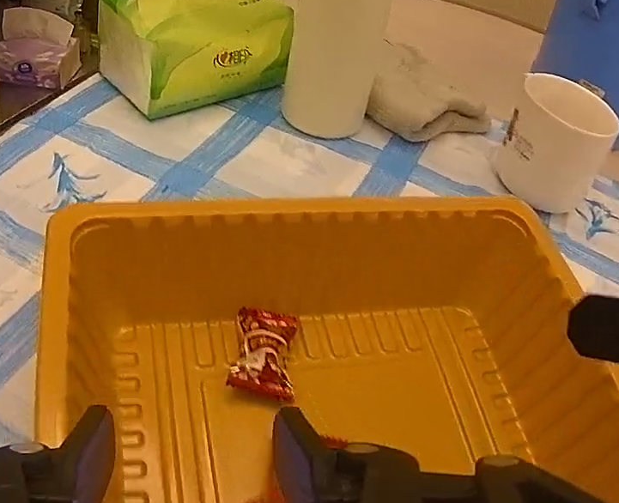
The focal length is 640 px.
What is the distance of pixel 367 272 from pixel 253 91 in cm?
23.7

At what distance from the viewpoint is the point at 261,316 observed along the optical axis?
0.339 metres

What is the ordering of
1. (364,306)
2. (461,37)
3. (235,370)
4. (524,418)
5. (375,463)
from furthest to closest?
(461,37)
(364,306)
(524,418)
(235,370)
(375,463)

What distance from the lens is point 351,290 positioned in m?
0.365

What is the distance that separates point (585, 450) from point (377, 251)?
0.158 m

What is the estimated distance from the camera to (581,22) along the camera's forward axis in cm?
54.1

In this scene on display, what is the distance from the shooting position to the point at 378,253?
0.357m

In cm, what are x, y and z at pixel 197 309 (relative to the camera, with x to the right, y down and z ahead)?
(-6.1, 3.1, 34.3)

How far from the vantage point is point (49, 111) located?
0.470 m

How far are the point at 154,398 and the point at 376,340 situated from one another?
0.132 m

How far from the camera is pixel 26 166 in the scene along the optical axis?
0.415 meters

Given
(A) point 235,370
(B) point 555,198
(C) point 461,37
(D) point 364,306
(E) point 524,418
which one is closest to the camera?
(A) point 235,370

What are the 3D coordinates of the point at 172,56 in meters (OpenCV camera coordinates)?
(-0.098, -0.146, 0.452)

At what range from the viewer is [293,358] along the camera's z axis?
34.4 centimetres

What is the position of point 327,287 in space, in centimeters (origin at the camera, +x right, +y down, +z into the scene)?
(1.0, 2.0, 36.0)

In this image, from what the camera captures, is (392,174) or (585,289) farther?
(392,174)

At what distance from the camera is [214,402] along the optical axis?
12.38 inches

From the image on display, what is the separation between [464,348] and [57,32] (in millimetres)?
933

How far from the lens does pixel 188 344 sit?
1.106 ft

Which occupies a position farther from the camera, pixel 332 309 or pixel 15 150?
pixel 15 150

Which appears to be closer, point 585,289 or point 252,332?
point 252,332

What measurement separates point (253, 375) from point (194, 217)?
84 mm
